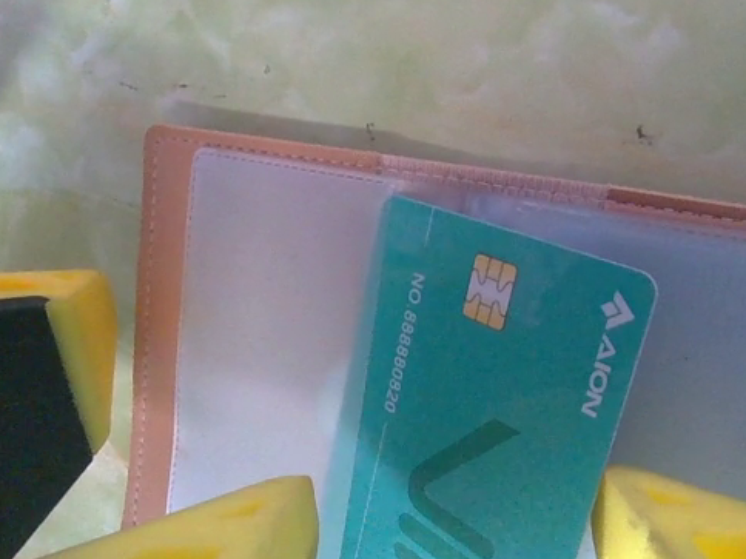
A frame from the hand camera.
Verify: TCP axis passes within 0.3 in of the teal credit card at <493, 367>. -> No
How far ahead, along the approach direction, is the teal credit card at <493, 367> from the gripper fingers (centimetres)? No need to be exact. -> About 1 cm
